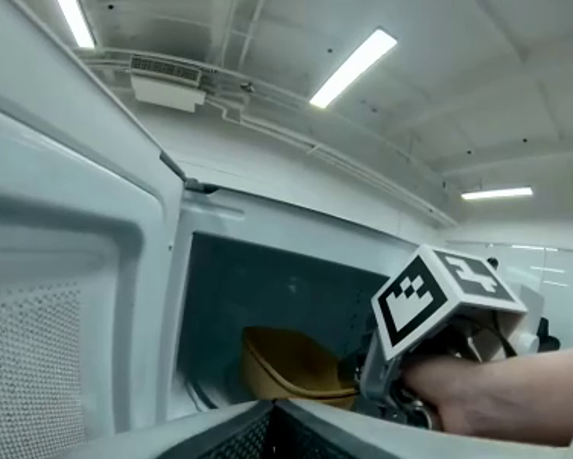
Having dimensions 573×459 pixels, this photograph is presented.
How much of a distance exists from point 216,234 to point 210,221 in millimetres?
10

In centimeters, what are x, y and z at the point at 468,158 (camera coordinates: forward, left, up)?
(379.3, -339.1, 150.0)

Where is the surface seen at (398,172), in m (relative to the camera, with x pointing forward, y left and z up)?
(4.031, -2.009, 1.090)

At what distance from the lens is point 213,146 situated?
11.184 ft

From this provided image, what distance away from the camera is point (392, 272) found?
182mm

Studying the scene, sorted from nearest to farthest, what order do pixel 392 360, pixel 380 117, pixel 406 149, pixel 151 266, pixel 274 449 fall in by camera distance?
pixel 274 449 → pixel 151 266 → pixel 392 360 → pixel 380 117 → pixel 406 149

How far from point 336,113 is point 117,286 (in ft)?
12.829

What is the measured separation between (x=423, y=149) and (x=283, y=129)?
272.3 cm

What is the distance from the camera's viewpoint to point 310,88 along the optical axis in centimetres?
328.3

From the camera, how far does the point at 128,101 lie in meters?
3.038

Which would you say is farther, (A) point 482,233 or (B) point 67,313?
(A) point 482,233

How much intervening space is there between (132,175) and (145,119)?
4.020m

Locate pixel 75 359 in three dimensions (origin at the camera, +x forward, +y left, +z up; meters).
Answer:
(0.062, 0.087, -0.047)

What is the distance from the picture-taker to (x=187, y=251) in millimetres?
151

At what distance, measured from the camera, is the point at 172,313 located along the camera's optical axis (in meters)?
0.141

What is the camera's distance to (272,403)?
0.085 metres

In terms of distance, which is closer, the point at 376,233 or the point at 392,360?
the point at 392,360

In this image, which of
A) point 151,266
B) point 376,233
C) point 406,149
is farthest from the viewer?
point 406,149

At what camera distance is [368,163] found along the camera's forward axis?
3819 millimetres

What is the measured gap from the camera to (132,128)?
0.077 metres

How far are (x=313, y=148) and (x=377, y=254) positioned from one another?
3.629 meters

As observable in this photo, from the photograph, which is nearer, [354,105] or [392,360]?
[392,360]

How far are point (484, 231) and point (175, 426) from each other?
18.448 feet
